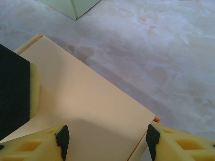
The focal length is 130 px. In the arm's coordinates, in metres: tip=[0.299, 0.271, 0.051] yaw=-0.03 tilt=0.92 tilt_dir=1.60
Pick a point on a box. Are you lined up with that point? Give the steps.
Box: at (87, 97)
Where the gripper would land if lowered straight down: (108, 132)
Error right in the picture ≈ -0.017 m
Error up in the picture ≈ 0.027 m
Picture right, in the arm's axes = (cos(yaw), sin(yaw)) = (cos(-0.03), sin(-0.03)) = (1.000, -0.030)
Picture up, in the arm's axes = (-sin(yaw), cos(yaw)) = (0.030, 1.000)
Move = error right × picture right + error up × picture up = -0.017 × (1.000, -0.030) + 0.027 × (0.030, 1.000) = (-0.016, 0.028) m
New position = tip + move = (0.299, 0.271) + (-0.016, 0.028) = (0.283, 0.299) m
Distance to move = √((-0.016)² + 0.028²) = 0.032 m
Lined up (within 0.02 m)? 0.032 ≥ 0.02, so no
